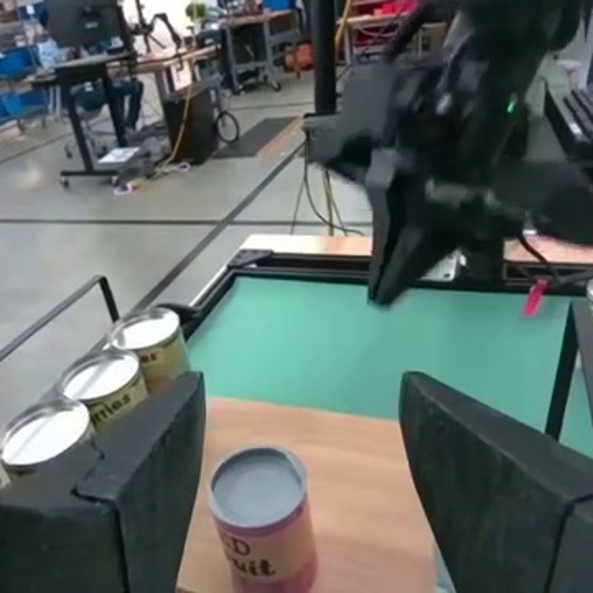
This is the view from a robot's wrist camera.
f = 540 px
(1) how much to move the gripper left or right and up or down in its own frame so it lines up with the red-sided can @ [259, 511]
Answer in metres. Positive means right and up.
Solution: -0.008, -0.175
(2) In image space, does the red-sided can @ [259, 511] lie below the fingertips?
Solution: yes
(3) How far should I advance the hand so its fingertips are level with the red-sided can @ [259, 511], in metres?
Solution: 0.164
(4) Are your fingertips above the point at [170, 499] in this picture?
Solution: yes
